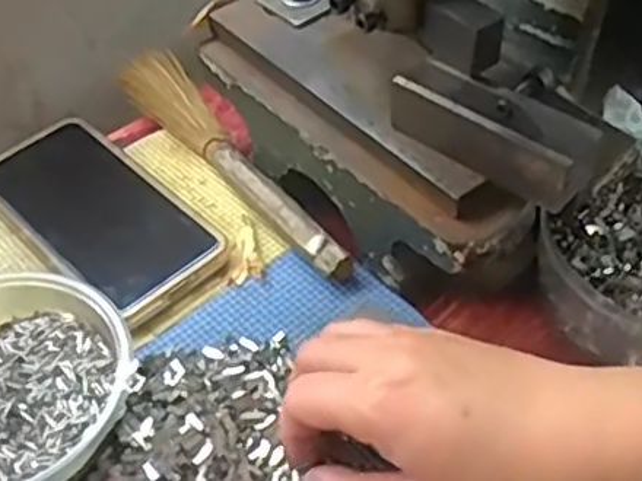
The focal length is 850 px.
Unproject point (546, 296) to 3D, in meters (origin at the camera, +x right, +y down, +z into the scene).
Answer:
(0.114, 0.029, 0.432)

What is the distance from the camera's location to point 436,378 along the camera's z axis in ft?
1.00

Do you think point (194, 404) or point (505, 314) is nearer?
point (194, 404)

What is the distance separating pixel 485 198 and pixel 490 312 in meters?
0.08

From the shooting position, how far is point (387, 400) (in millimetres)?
304

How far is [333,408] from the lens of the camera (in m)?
0.31

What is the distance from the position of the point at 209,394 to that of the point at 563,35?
257 millimetres

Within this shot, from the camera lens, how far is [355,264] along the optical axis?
1.465ft

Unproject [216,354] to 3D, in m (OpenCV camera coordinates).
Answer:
(-0.050, 0.055, 0.404)

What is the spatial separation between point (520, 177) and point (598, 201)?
118 mm

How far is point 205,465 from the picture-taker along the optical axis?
35.9 centimetres

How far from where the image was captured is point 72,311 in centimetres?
39.4

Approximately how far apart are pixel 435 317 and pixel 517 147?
11.5cm

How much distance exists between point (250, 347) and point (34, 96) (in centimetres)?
35.7

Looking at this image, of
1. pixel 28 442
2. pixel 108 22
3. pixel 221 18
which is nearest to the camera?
pixel 28 442

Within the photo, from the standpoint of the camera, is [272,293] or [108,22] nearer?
[272,293]

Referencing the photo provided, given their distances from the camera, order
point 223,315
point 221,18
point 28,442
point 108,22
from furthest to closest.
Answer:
point 108,22 > point 221,18 > point 223,315 > point 28,442

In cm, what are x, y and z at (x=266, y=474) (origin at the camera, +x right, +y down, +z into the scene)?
(-2.3, 10.0, 36.0)

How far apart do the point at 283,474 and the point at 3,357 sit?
139mm

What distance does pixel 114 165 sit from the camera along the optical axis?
490 millimetres

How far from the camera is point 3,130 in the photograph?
0.67 metres

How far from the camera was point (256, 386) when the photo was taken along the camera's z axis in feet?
1.27

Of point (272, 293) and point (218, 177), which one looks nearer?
point (272, 293)
